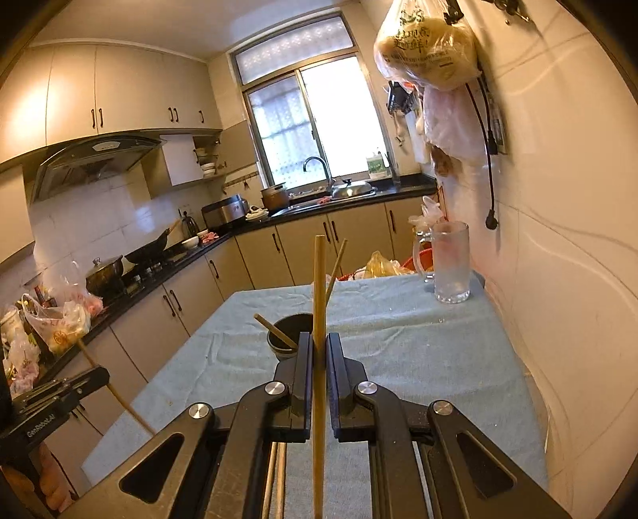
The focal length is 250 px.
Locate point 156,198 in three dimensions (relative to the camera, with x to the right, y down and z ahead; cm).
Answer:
(-127.4, -62.6, 162.0)

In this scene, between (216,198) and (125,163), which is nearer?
(125,163)

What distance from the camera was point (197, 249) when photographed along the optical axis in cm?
145.7

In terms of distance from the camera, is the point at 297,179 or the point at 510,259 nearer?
the point at 510,259

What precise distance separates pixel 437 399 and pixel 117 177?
6.745 feet

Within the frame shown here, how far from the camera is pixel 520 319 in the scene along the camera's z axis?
43.0 centimetres

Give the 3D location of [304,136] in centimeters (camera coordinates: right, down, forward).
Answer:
(-8.9, -123.7, 194.0)

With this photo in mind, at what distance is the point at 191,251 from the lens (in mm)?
1473

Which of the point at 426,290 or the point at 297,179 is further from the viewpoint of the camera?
the point at 297,179

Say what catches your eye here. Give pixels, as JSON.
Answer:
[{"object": "glass mug", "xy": [451, 263]}]

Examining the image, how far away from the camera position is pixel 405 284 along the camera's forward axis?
21.91 inches

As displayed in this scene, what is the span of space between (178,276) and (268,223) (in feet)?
2.325

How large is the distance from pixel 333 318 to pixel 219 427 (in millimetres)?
459

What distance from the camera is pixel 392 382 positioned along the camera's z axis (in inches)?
12.60

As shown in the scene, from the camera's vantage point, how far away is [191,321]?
1.271 m

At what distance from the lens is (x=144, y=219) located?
150.3 centimetres

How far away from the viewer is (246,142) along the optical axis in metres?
1.925

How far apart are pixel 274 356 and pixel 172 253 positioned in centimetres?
149.6
